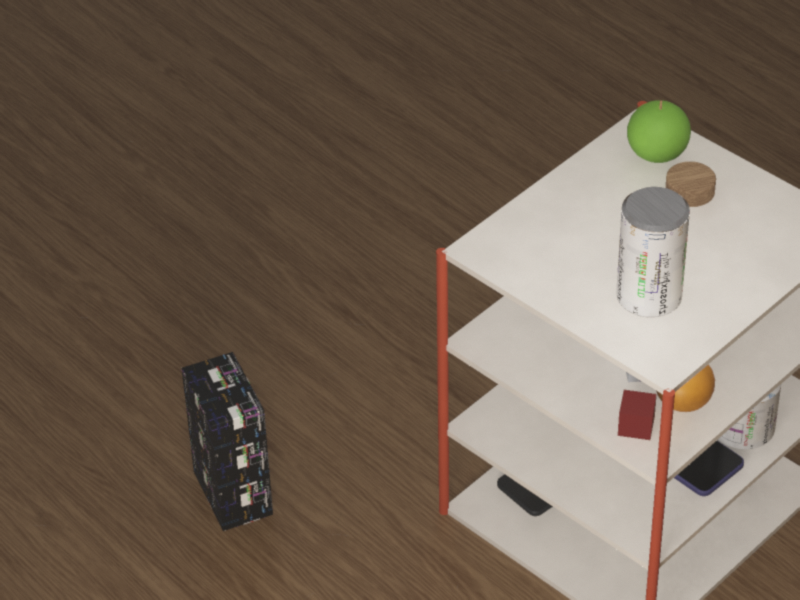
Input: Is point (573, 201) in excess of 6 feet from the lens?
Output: yep
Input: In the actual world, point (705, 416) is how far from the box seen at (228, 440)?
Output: 1.7 feet
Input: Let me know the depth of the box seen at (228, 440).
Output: 8.4 feet
